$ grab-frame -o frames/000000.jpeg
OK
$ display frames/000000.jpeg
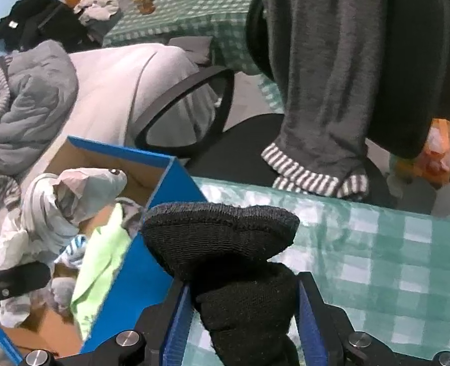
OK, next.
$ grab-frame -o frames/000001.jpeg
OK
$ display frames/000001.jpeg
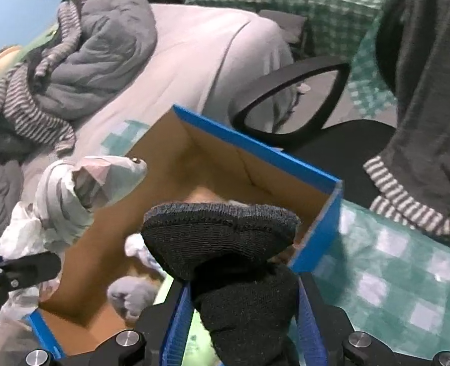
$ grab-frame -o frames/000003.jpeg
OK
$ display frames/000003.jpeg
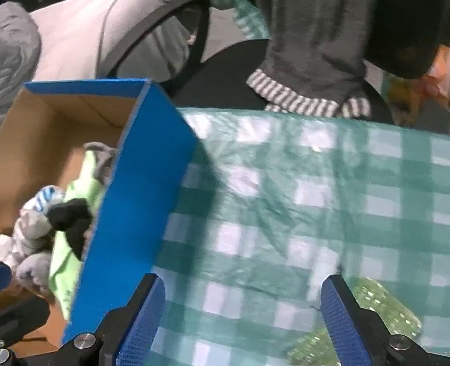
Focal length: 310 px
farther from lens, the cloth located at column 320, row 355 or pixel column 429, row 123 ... pixel column 429, row 123
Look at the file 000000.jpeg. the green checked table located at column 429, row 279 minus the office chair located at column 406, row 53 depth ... -0.12 meters
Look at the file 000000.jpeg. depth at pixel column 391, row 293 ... 0.29 meters
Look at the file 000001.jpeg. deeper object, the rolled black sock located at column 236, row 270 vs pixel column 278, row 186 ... pixel column 278, row 186
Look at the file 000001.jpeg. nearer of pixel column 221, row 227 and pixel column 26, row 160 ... pixel column 221, row 227
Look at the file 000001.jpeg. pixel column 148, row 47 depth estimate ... 1.13 meters
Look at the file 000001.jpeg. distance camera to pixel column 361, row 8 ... 1.14 meters
